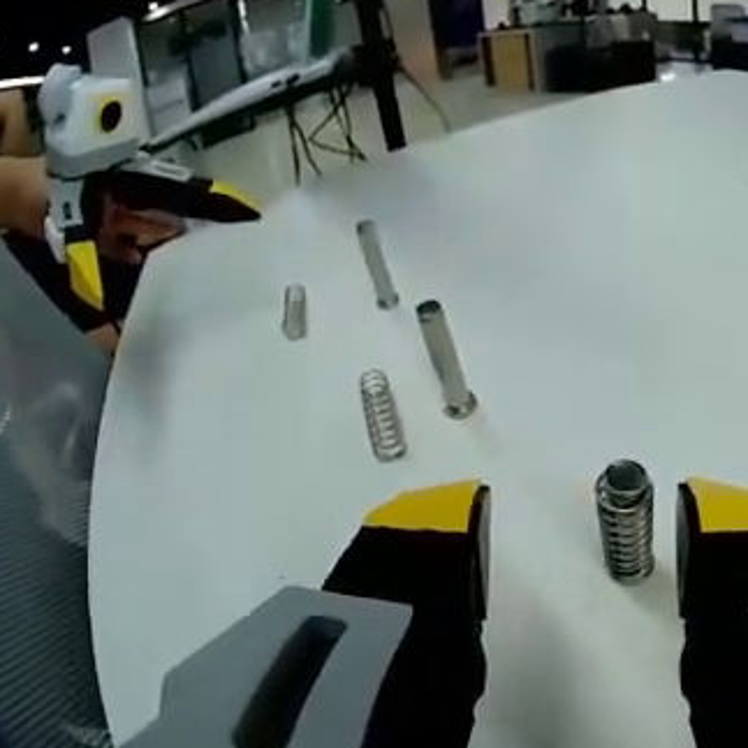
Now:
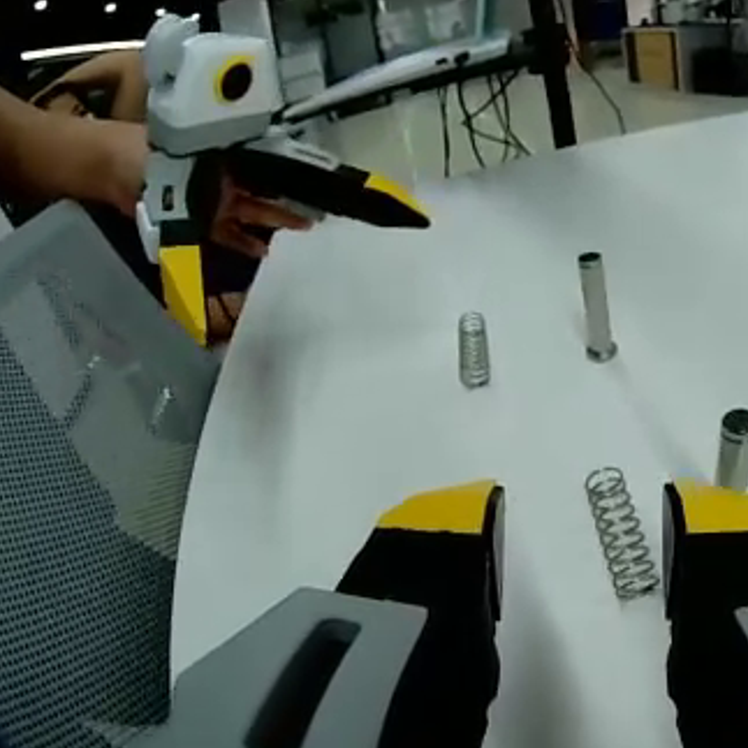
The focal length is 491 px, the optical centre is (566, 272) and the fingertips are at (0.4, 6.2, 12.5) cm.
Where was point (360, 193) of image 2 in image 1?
[206, 197]
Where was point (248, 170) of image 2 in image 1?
[123, 188]
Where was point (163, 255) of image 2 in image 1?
[69, 251]
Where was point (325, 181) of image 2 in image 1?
[181, 192]
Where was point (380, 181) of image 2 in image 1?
[222, 186]
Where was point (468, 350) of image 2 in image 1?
[291, 315]
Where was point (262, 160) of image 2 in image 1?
[133, 179]
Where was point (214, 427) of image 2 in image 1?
[110, 421]
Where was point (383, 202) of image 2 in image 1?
[224, 202]
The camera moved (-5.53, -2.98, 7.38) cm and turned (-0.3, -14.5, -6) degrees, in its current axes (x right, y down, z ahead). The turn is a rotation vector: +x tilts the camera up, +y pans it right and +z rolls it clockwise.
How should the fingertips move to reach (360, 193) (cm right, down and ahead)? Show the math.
Same point in image 1: (206, 197)
Lens distortion: too large to triangulate
Estimated depth ~ 27.5 cm
Right of the camera ~ -12.4 cm
Down from the camera ~ -4.8 cm
From the fingertips = (right, down, depth) - fingertips = (-12.4, -4.8, 27.5) - (0.4, 6.2, 12.5) = (-12.8, -11.0, 15.0) cm
Would closing now pinch that exact spot? no
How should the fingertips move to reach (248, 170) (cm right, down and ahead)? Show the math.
Same point in image 1: (123, 188)
Lens distortion: too large to triangulate
Estimated depth ~ 24.5 cm
Right of the camera ~ -19.0 cm
Down from the camera ~ -6.1 cm
From the fingertips = (right, down, depth) - fingertips = (-19.0, -6.1, 24.5) - (0.4, 6.2, 12.5) = (-19.4, -12.3, 12.0) cm
Would closing now pinch that exact spot? no
